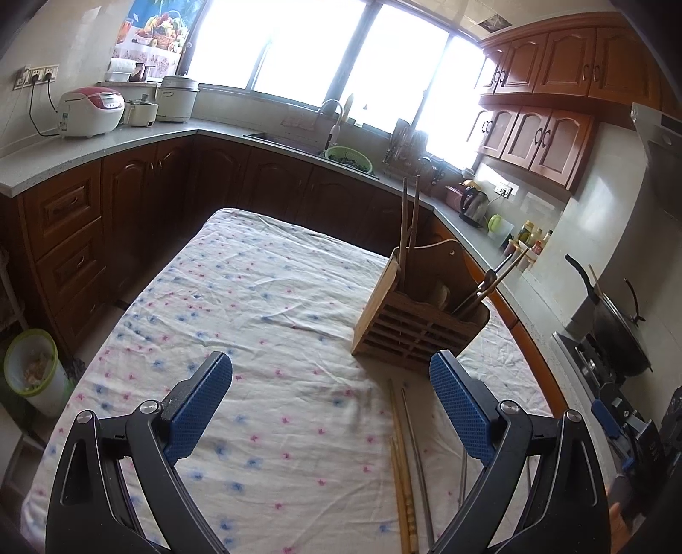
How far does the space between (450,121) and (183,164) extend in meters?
1.856

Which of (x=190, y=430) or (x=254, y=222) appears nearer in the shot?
(x=190, y=430)

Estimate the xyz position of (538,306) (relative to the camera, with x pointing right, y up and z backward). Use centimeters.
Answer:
(71.3, -10.3, -74.7)

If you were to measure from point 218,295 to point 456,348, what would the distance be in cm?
33.4

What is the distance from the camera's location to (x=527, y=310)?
0.668 m

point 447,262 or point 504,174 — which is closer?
point 447,262

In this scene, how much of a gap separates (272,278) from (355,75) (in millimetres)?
1790

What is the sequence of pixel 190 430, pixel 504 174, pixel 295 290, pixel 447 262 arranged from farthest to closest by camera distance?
pixel 504 174 > pixel 295 290 > pixel 447 262 > pixel 190 430

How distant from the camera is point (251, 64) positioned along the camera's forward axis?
1376 millimetres

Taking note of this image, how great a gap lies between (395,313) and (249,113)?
1.866m

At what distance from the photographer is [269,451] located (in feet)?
0.655

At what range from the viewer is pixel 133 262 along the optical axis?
3.283 ft

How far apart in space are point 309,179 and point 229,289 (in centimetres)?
109.5

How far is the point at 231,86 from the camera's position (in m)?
1.438

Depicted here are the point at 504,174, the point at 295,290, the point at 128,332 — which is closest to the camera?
the point at 128,332

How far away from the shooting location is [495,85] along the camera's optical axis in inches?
44.36

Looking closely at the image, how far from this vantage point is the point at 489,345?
1.651 feet

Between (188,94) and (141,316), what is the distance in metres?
1.516

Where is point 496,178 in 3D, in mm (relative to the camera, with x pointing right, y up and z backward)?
(1126, 706, -1557)

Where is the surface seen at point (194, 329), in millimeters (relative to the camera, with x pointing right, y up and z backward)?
(-174, -63, -276)

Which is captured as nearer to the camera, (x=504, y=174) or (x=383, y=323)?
(x=383, y=323)

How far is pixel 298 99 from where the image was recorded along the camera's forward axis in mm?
1563

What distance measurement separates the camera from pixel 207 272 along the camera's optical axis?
0.366m
